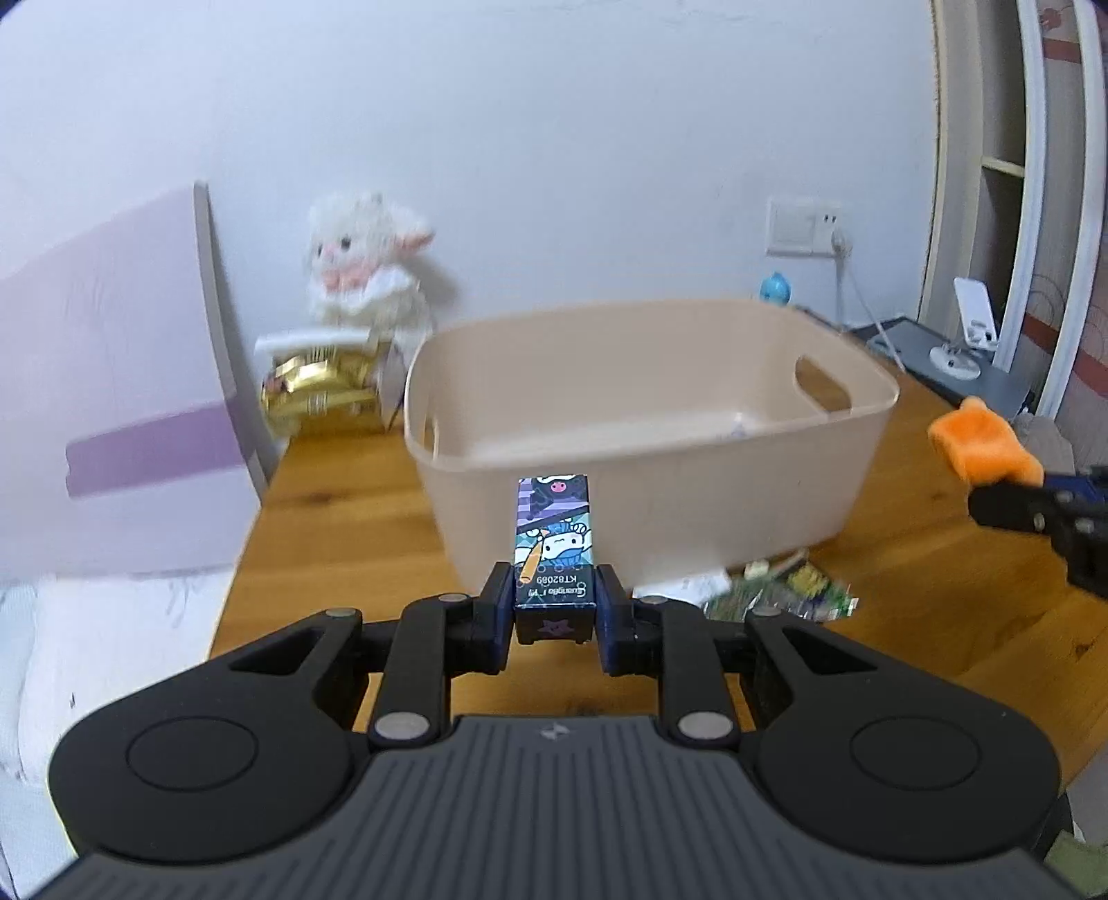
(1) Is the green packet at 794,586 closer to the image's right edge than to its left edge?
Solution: yes
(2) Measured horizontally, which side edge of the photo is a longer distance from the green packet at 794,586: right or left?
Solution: left
